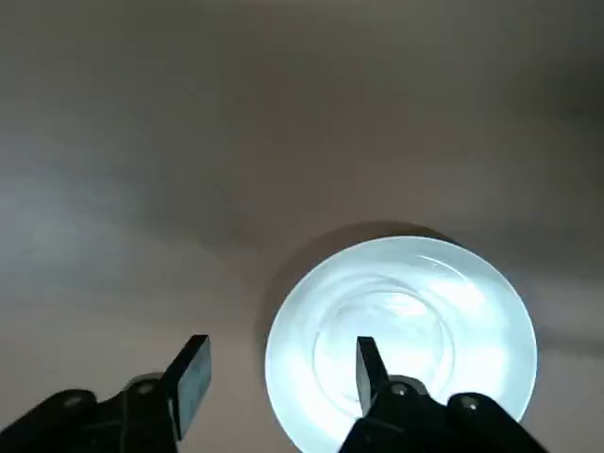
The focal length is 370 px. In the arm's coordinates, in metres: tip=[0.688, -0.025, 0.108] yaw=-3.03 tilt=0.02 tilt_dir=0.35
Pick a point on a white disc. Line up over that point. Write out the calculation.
White disc: at (447, 321)
Going straight down, the gripper lands at: (296, 290)
Error right in the picture ≈ 0.106 m
Error up in the picture ≈ -0.026 m
Picture right, in the arm's axes = (cos(yaw), sin(yaw)) = (cos(-3.03), sin(-3.03)) = (-0.994, -0.111)
Picture up, in the arm's axes = (-sin(yaw), cos(yaw)) = (0.111, -0.994)
Move = error right × picture right + error up × picture up = 0.106 × (-0.994, -0.111) + (-0.026) × (0.111, -0.994) = (-0.108, 0.014) m
New position = tip + move = (0.688, -0.025) + (-0.108, 0.014) = (0.580, -0.011) m
Length of the move = √((-0.108)² + 0.014²) = 0.109 m
Lined up before the move (within 0.02 m)? 0.109 ≥ 0.02, so no
